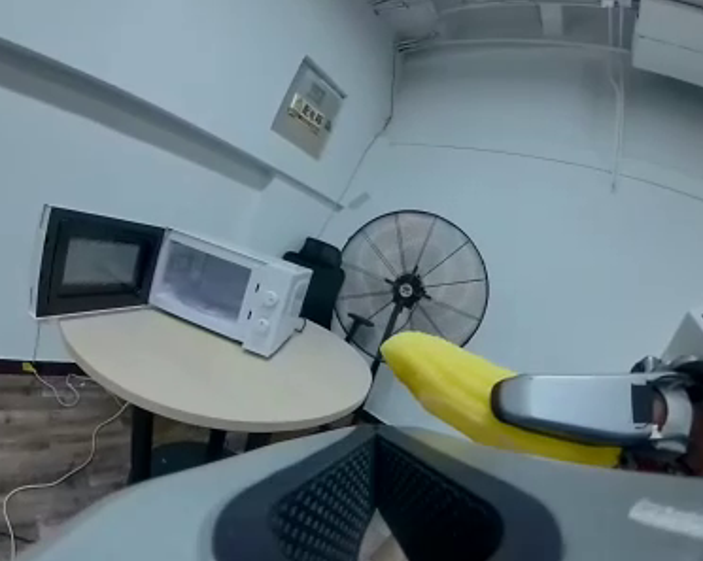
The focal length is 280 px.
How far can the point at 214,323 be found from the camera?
0.785m

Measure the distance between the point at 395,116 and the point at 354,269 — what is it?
1549mm

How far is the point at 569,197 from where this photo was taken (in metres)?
1.400

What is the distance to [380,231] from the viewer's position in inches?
55.00

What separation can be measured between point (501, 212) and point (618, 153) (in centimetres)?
84.5

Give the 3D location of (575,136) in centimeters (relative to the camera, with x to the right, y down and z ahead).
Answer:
(139.7, -92.9, 140.2)

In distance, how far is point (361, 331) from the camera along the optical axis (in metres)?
1.707

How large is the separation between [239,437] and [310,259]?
1.254m

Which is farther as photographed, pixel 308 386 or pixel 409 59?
pixel 409 59

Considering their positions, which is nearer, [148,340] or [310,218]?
[148,340]

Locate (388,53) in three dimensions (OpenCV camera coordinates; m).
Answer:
(0.285, -1.925, 2.050)

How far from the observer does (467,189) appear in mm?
1766

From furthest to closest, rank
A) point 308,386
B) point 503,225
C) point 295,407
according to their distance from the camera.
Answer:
point 503,225 > point 308,386 > point 295,407

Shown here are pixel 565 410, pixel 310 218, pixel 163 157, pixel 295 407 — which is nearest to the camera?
pixel 565 410

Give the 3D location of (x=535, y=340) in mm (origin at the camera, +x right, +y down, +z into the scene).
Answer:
(1033, 338, 1403)

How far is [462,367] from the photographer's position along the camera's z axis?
150mm

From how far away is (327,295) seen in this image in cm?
213.2

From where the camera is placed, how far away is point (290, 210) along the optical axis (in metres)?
1.977

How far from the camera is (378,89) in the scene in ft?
6.931

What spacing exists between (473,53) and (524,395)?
272.3cm

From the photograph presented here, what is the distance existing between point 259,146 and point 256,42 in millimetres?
604

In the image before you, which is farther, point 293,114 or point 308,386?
point 293,114

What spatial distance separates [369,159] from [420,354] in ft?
7.668
